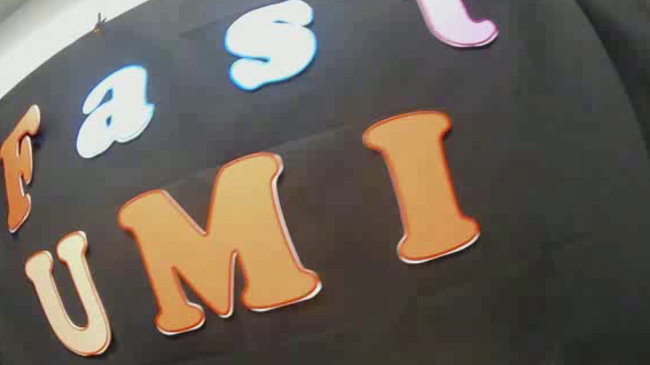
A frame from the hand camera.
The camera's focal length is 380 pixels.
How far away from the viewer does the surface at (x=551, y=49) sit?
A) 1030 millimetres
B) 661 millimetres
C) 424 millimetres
B
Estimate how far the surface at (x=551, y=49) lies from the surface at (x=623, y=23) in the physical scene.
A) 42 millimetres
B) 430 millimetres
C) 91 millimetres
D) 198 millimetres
D
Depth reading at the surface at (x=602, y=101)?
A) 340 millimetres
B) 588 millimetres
B
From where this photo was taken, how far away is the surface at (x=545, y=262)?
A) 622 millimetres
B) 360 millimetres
A
